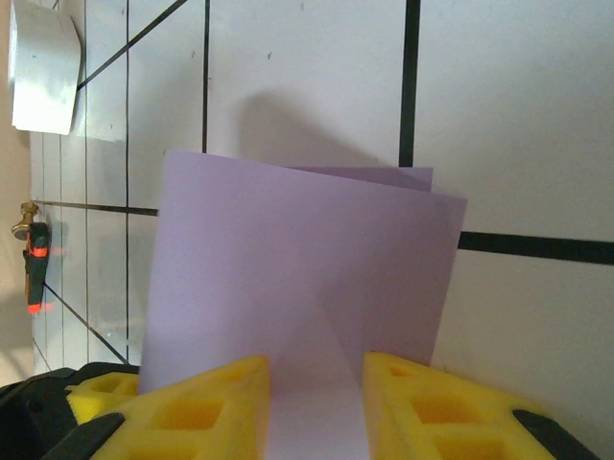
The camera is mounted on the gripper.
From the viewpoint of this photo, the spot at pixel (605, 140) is 0.063 metres away.
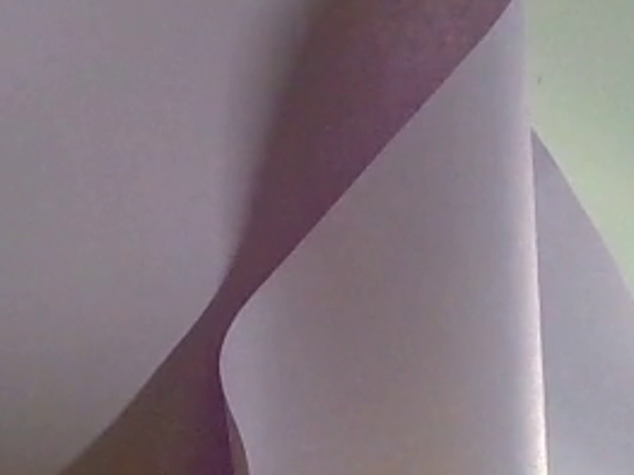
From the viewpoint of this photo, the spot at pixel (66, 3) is 0.099 metres away.
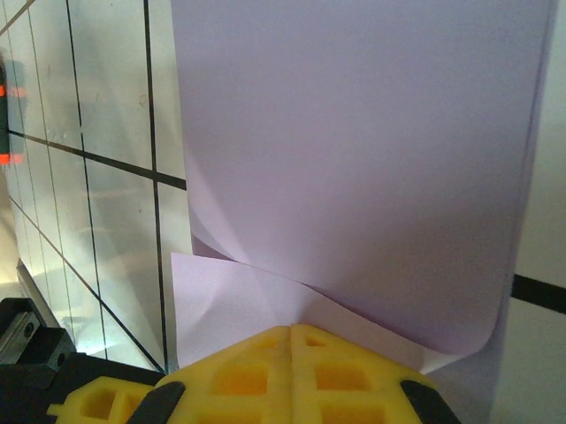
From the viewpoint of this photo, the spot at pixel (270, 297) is 0.102 metres away.
